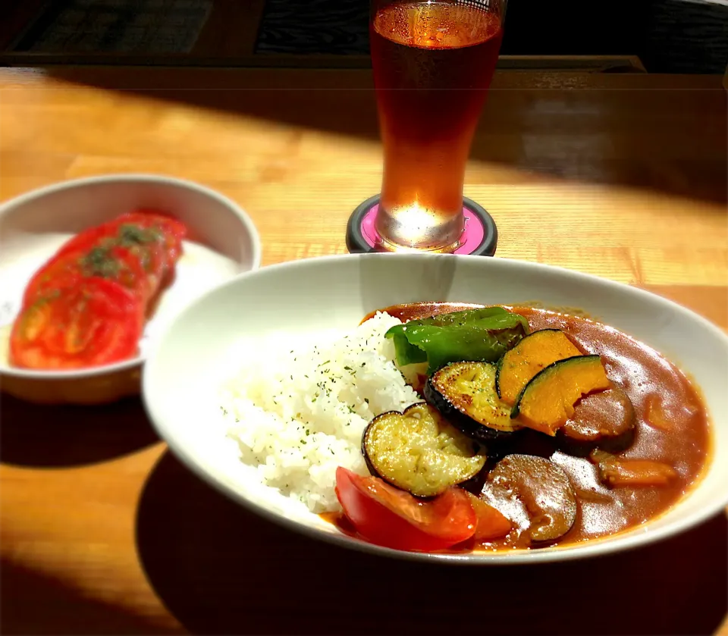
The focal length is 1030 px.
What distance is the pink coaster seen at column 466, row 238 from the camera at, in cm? ~60.5 centimeters
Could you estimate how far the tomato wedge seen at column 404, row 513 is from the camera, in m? ~0.403 meters
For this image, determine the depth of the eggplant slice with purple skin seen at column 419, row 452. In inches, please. ~17.1 inches
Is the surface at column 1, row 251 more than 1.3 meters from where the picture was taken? No
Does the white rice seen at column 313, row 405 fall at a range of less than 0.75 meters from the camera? Yes
